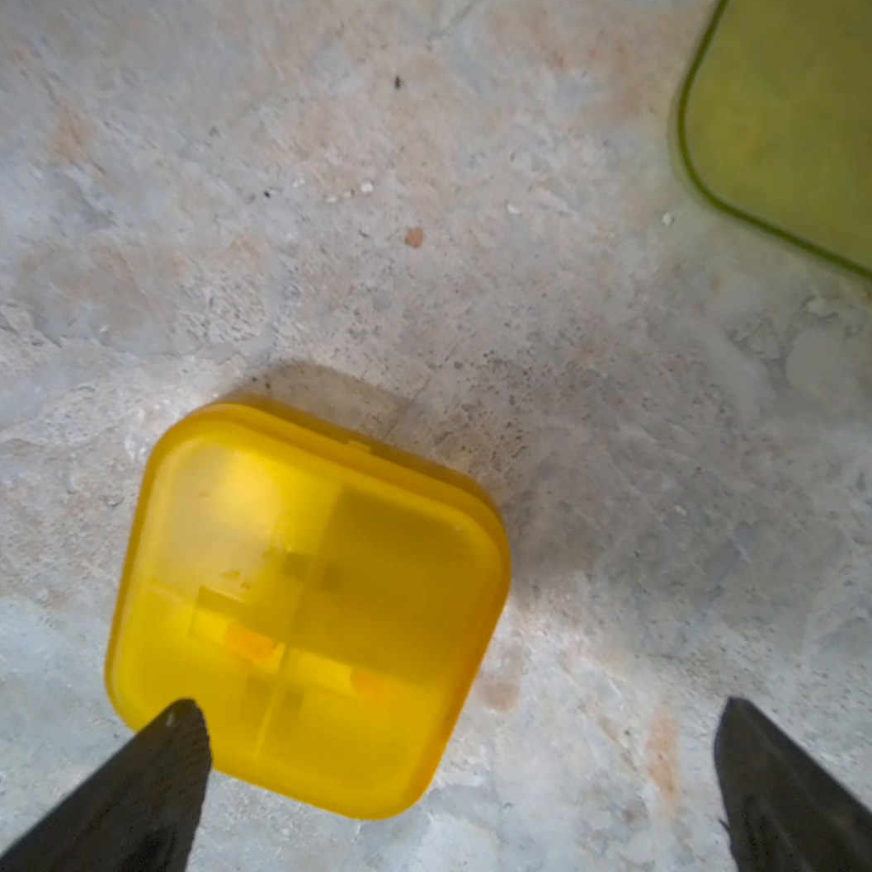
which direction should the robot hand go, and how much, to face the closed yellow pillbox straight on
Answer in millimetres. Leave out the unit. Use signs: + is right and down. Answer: [-28, -9]
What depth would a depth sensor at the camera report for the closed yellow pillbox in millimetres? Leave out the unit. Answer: 105
